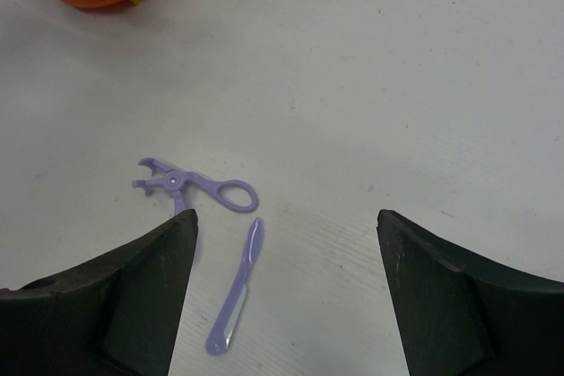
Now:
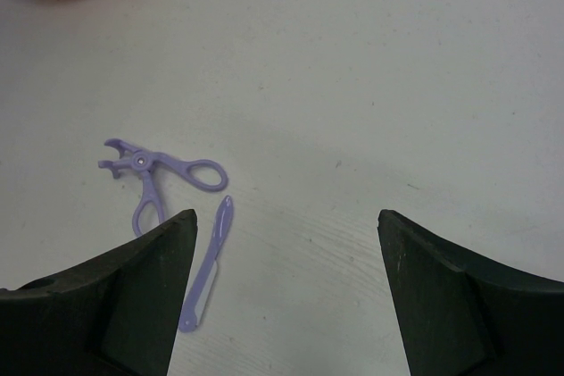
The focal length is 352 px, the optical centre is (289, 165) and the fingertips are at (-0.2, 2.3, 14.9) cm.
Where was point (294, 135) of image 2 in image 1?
[326, 156]
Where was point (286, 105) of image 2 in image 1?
[318, 126]
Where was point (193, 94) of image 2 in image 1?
[224, 112]
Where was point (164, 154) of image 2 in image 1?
[196, 173]
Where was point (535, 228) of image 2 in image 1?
out of view
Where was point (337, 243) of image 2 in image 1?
[369, 271]
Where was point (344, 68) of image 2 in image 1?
[377, 88]
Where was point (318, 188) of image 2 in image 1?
[349, 212]
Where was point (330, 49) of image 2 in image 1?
[363, 68]
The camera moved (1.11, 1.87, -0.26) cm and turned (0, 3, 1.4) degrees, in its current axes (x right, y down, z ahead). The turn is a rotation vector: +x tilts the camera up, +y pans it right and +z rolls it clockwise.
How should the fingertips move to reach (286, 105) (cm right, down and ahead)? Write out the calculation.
Match in image 1: (318, 126)
Lens distortion: small
Without the rotation = (318, 126) rotated by (0, -3, -1.4) degrees = (299, 126)
Disparity in y = 126 - 105 = 21 px
Pixels from centre = 126 - 165 = -39 px
Depth = (focal length * move down - pixels from centre * move ahead) / disparity = (352 * 1.87 - (-39) * (-0.26)) / 21 = (658.24 - 10.14) / 21 = 648.1 / 21 = 30.9 cm
Right of the camera = (x - centre x) * depth / focal length = (286 - 289) * 30.9 / 352 = -0.3 cm
Down from the camera = (y - centre y) * depth / focal length = (105 - 165) * 30.9 / 352 = -5.3 cm
Offset = (right, down, depth) - fingertips = (-0.3, -5.3, 30.9) - (-0.2, 2.3, 14.9) = (-0.1, -7.6, 16.0) cm
Between the fingers? no
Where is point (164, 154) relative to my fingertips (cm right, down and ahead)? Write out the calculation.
Match in image 1: (196, 173)
Lens distortion: small
Without the rotation = (196, 173) rotated by (0, -3, -1.4) degrees = (176, 176)
Disparity in y = 176 - 154 = 22 px
Pixels from centre = 176 - 165 = 11 px
Depth = (focal length * move down - pixels from centre * move ahead) / disparity = (352 * 1.87 - 11 * (-0.26)) / 22 = (658.24 - (-2.86)) / 22 = 661.1 / 22 = 30.1 cm
Right of the camera = (x - centre x) * depth / focal length = (164 - 289) * 30.1 / 352 = -10.7 cm
Down from the camera = (y - centre y) * depth / focal length = (154 - 165) * 30.1 / 352 = -0.9 cm
Offset = (right, down, depth) - fingertips = (-10.7, -0.9, 30.1) - (-0.2, 2.3, 14.9) = (-10.5, -3.2, 15.2) cm
Between the fingers? no
